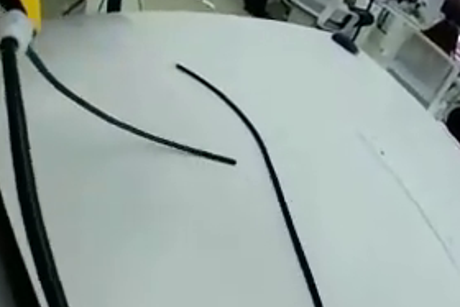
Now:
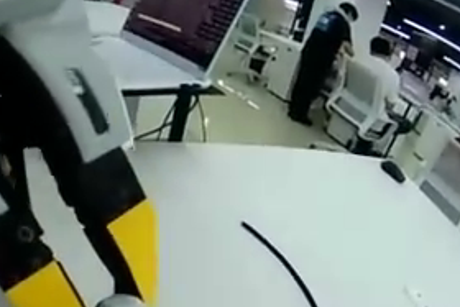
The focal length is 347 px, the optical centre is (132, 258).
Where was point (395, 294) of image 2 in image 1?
[348, 136]
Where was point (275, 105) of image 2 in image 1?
[231, 2]
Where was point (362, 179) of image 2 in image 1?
[310, 47]
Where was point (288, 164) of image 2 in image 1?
[229, 28]
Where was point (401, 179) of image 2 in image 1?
[355, 51]
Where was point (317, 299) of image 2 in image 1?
[260, 129]
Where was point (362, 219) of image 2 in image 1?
[309, 73]
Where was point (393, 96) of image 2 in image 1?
out of view
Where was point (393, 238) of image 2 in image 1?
[345, 93]
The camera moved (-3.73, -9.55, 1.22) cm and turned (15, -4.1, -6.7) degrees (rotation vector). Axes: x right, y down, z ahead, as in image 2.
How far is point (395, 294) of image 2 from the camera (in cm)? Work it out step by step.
In image 1: (348, 136)
Lens distortion: too large to triangulate
Depth ≈ 46.4 cm
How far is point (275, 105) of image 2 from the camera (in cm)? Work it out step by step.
In image 1: (231, 2)
Lens distortion: too large to triangulate
Depth ≈ 366.7 cm
